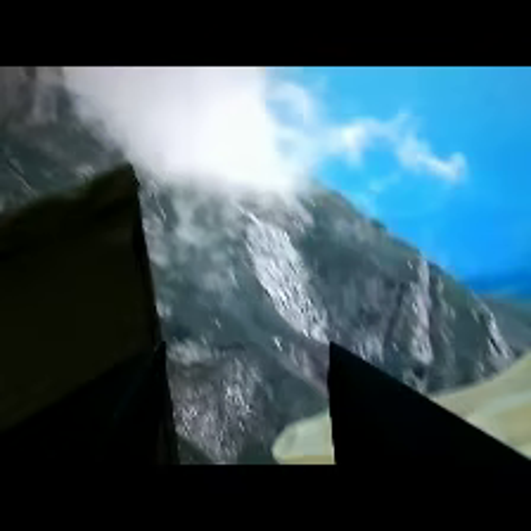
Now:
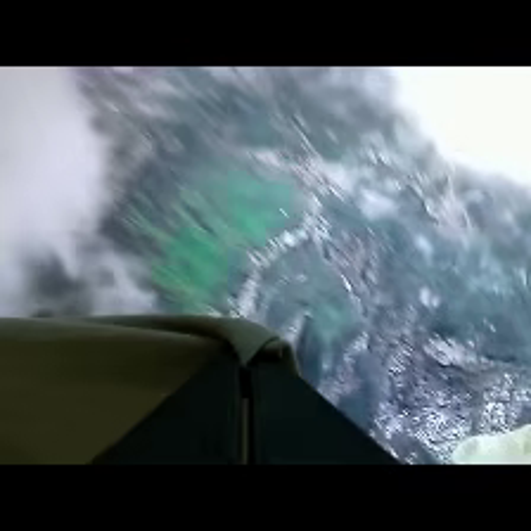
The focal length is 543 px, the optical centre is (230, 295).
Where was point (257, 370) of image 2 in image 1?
on the gripper
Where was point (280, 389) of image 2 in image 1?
on the gripper
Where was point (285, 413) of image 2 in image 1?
on the gripper
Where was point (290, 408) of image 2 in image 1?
on the gripper
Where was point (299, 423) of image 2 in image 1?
on the gripper
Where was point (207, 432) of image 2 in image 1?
on the gripper
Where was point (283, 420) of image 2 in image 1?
on the gripper
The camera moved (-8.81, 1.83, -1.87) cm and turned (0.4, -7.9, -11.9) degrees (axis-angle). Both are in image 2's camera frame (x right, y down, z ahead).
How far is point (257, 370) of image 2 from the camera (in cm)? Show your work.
Match in image 1: it moves with the camera, so can't triangulate
Depth by eye ≈ 14.2 cm
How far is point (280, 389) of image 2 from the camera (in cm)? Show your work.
Match in image 1: it moves with the camera, so can't triangulate
Depth by eye ≈ 12.9 cm
